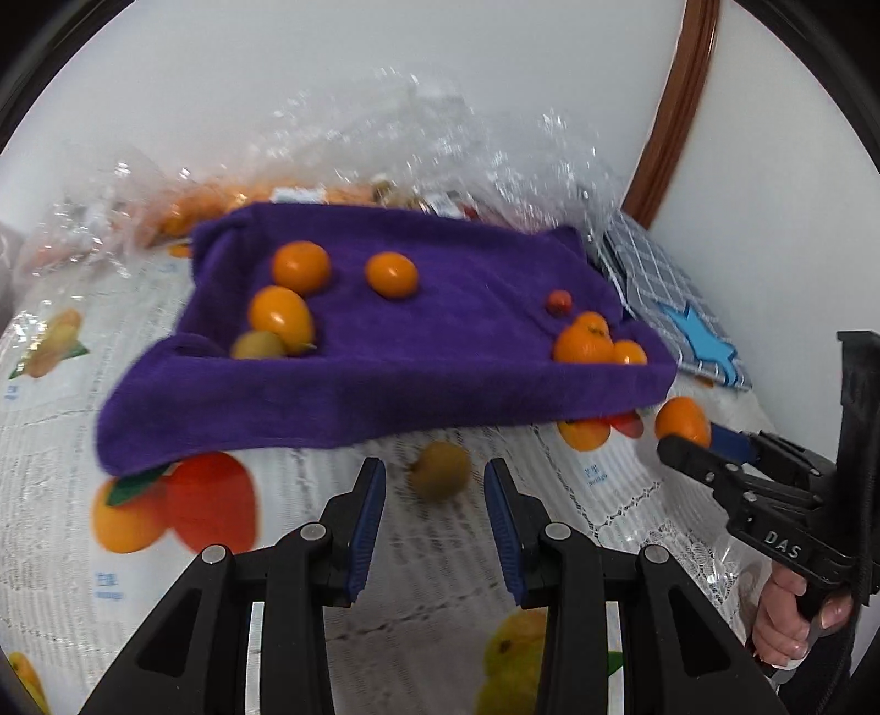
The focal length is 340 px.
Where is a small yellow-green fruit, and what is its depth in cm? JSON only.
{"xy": [440, 477], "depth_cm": 13.4}
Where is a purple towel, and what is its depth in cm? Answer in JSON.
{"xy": [440, 341], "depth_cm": 21.1}
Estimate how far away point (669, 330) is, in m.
0.303
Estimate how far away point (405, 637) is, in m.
0.096
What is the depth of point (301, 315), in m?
0.162
